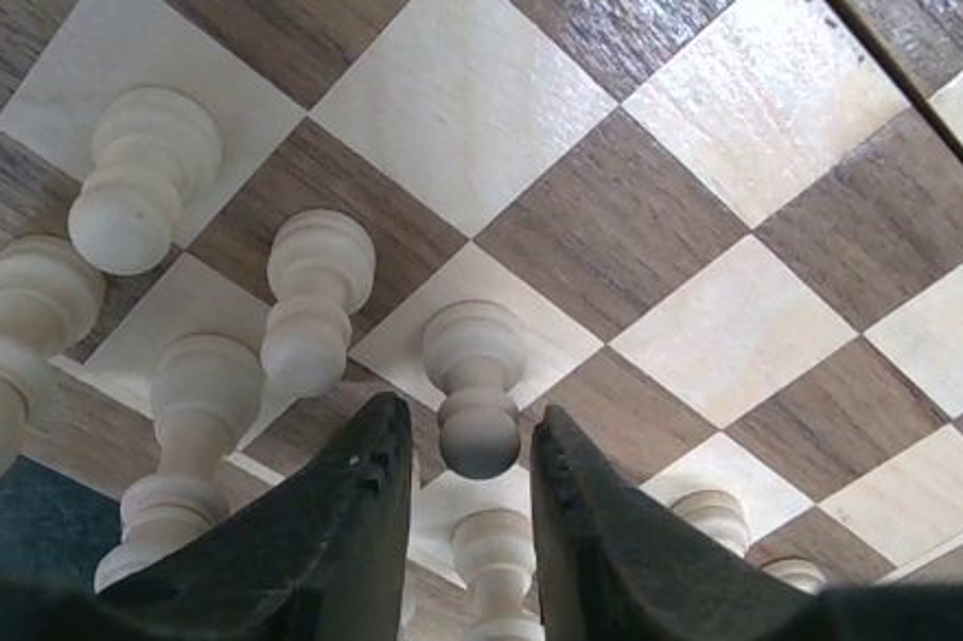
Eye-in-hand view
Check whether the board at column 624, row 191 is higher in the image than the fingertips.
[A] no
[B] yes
[B] yes
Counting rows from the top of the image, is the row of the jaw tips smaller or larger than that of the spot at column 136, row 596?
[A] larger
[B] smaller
[B] smaller
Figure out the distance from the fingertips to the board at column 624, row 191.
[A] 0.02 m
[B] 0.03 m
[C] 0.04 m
[C] 0.04 m
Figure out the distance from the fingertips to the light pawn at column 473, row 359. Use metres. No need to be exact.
0.01 m
